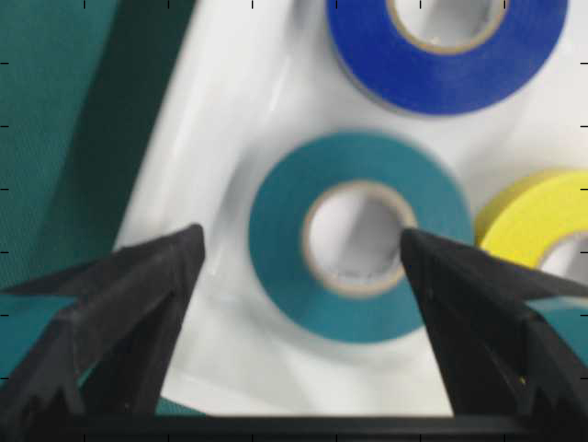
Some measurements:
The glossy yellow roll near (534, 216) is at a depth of 7.2 inches.
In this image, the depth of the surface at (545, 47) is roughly 7.0 inches.
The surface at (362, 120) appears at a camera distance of 7.9 inches.
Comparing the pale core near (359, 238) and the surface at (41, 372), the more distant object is the pale core near (359, 238).
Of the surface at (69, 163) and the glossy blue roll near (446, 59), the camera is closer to the glossy blue roll near (446, 59).
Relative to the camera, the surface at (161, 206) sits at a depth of 6.8 inches.
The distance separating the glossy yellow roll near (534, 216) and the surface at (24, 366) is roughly 6.0 inches.
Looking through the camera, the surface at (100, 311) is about 4.1 inches away.
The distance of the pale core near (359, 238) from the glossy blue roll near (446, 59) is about 2.6 inches.
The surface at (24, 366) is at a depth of 3.4 inches.
